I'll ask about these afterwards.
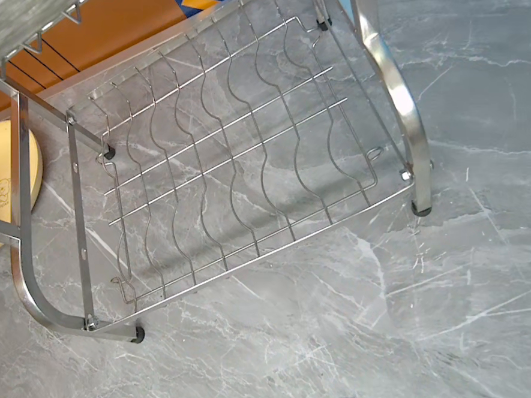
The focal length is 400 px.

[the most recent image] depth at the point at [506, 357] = 32.4 cm.
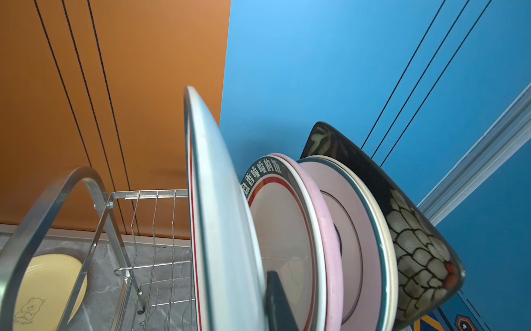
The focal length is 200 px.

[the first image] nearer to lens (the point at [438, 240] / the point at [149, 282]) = The point at [438, 240].
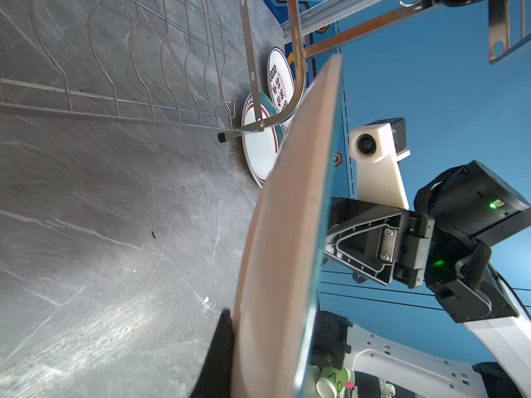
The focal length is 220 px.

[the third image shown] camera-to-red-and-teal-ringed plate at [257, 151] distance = 47.6 cm.
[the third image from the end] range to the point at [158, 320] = 42.5 cm.
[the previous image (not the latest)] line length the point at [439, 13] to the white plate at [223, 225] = 46.5 cm.
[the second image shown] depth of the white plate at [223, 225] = 7.4 cm.
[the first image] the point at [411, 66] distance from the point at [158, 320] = 35.8 cm.
